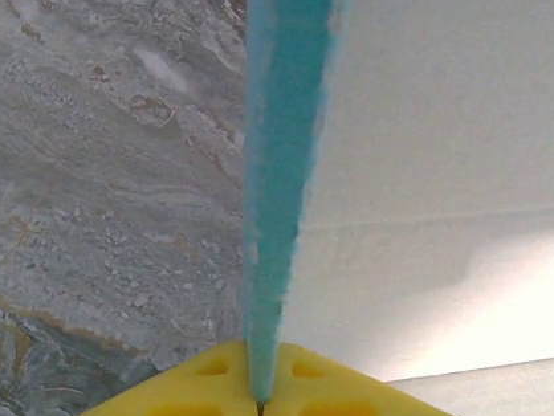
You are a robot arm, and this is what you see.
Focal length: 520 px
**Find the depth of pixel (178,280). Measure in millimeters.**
229 mm

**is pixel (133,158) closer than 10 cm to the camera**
no

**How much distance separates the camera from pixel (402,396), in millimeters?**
73 mm

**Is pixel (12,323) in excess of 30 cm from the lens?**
no

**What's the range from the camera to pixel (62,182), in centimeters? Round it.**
21 cm

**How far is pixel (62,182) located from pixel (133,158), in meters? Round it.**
0.03 m

